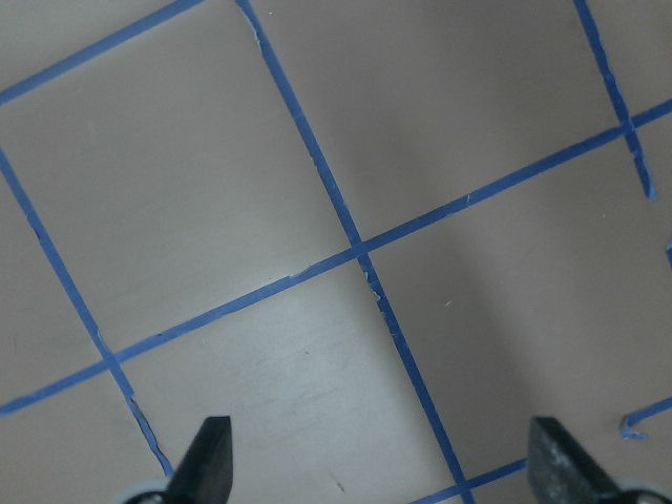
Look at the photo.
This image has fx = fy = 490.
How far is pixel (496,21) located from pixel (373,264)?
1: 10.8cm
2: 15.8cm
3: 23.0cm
3

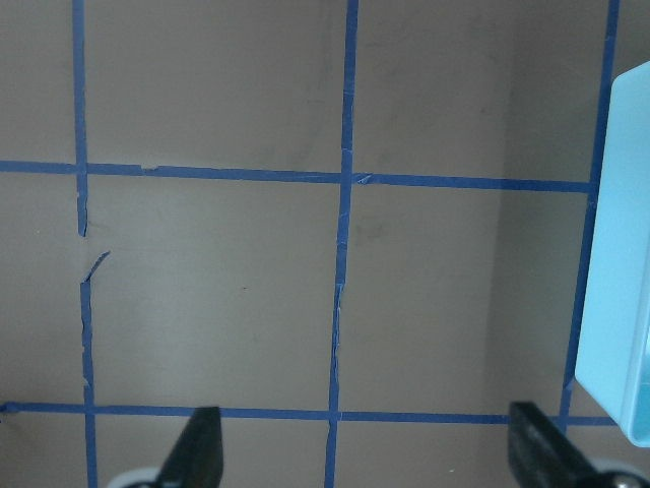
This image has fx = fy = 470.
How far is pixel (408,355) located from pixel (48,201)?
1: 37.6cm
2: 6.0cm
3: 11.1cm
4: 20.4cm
1

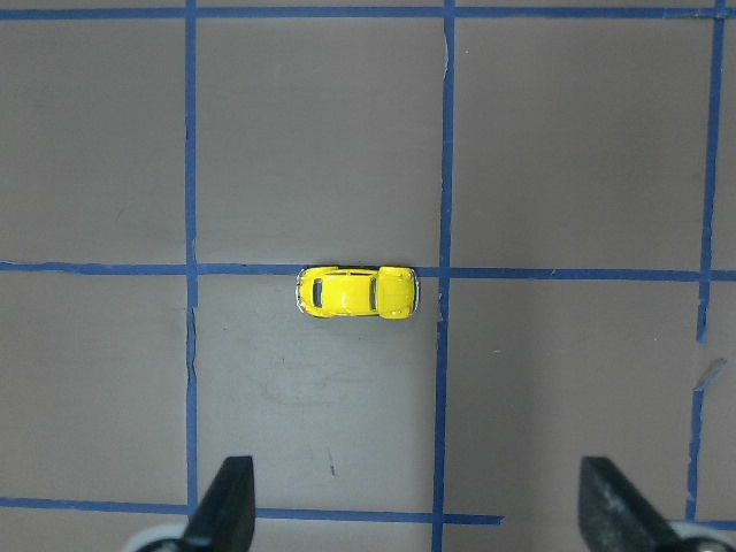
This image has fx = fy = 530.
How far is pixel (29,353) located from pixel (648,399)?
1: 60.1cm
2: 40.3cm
1

